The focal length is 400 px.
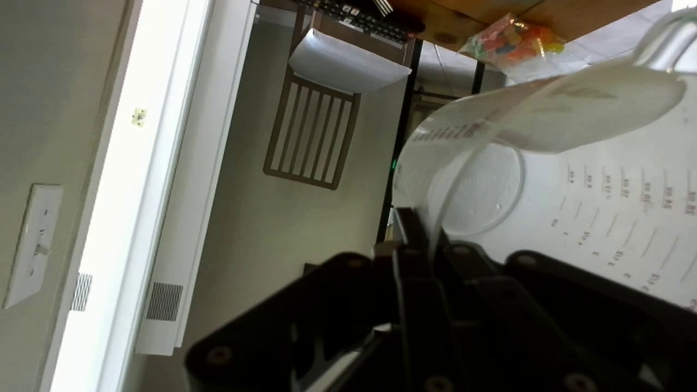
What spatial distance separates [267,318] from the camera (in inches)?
3.96

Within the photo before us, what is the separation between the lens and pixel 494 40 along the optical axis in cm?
46.0

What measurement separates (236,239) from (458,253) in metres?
1.37

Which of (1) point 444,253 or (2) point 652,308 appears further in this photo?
(1) point 444,253

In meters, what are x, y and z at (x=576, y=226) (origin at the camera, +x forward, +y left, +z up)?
(0.205, -0.115, -0.014)

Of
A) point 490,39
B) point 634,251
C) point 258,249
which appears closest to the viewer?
point 634,251

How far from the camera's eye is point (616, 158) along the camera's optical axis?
18.7 centimetres

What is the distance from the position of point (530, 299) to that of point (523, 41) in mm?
433

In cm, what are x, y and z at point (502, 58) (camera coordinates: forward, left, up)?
(49.2, -18.4, 17.3)

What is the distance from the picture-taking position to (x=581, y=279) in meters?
0.12

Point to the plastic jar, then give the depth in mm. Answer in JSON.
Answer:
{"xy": [610, 202], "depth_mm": 195}

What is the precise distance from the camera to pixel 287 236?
1.45 m

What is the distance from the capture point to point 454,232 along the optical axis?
8.70 inches

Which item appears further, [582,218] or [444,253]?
[582,218]

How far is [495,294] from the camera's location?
104 mm

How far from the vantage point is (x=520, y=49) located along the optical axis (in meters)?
0.47

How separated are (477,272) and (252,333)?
2.72 inches

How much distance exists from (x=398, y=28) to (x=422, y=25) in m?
0.03
